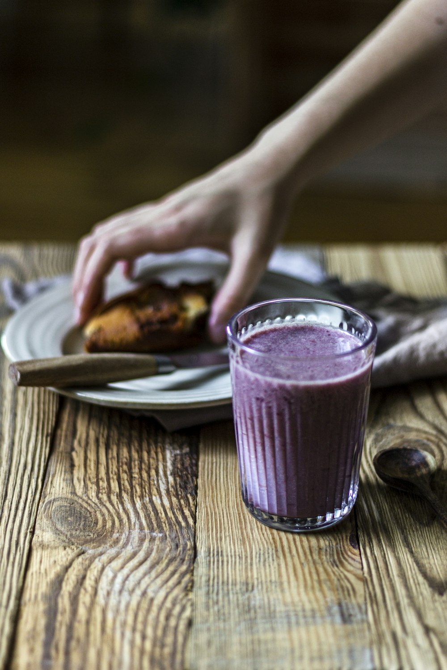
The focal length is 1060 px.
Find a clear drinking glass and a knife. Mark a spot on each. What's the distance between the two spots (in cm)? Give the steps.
Clear drinking glass: pixel (301, 408), depth ≈ 56.9 cm
Knife: pixel (105, 367), depth ≈ 68.1 cm
Difference in the image plane ≈ 11.8 cm
Depth difference = 68.1 - 56.9 = 11.2 cm
Straight-line distance = √(difference in the image plane² + depth difference²) = √(11.8² + 11.2²) = 16.3 cm
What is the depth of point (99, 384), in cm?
68.7
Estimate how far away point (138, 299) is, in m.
0.803
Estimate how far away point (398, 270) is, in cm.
94.8
